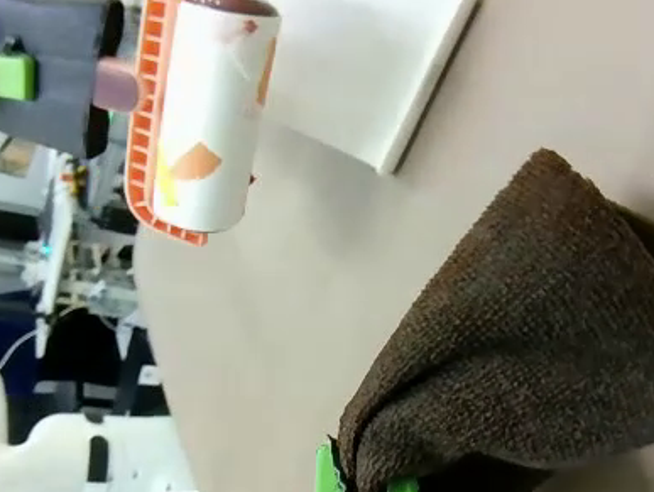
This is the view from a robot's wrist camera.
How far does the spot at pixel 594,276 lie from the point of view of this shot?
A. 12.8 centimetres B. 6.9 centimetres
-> A
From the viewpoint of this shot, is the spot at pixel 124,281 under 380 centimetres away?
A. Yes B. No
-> A
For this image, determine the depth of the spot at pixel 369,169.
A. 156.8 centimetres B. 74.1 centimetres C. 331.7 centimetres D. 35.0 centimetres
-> D
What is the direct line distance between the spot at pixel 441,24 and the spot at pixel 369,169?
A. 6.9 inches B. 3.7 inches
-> B
